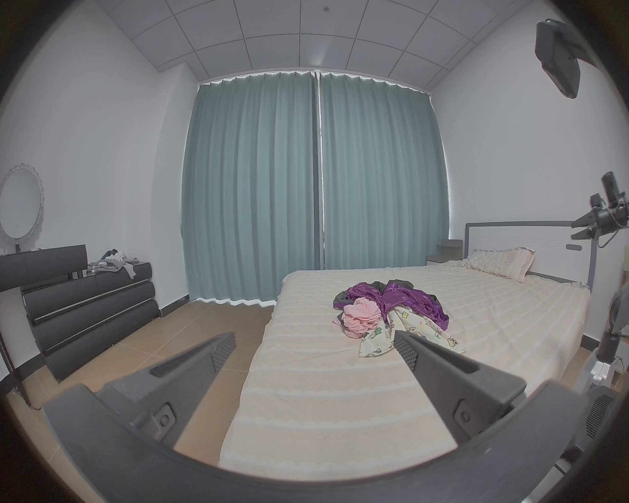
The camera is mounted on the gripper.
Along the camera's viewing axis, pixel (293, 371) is 0.35 m out.
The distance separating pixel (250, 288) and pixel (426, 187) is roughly 2.42 m.
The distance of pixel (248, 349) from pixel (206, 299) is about 1.09 m.
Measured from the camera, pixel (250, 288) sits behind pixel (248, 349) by 0.77 m.
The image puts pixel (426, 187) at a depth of 1.78 m.
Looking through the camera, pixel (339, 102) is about 1.59 m away.
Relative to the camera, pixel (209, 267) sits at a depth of 1.72 m.
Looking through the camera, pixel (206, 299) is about 1.76 m away.
